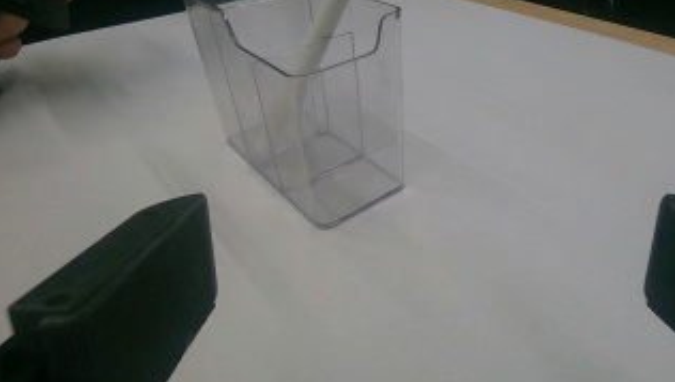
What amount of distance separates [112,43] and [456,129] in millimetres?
397

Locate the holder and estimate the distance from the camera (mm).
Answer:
(302, 86), 194 mm

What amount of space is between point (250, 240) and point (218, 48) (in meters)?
0.103

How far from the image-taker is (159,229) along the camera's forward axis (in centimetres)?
8.1

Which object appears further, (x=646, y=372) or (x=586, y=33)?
(x=586, y=33)

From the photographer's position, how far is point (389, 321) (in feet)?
0.648

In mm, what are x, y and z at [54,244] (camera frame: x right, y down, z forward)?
(-149, 28, 259)

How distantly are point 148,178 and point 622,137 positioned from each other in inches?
12.07

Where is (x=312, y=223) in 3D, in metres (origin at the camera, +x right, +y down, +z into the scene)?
(-0.012, 0.017, 0.246)

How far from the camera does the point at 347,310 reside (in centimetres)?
20.5

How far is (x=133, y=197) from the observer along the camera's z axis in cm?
28.6

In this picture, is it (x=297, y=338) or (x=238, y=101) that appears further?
(x=238, y=101)

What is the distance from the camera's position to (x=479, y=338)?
186mm

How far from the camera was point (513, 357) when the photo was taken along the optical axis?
0.177m

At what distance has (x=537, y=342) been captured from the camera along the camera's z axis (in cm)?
18.1

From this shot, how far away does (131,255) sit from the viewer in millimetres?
73

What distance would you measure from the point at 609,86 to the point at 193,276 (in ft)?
1.195

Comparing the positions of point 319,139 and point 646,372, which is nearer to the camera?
point 646,372
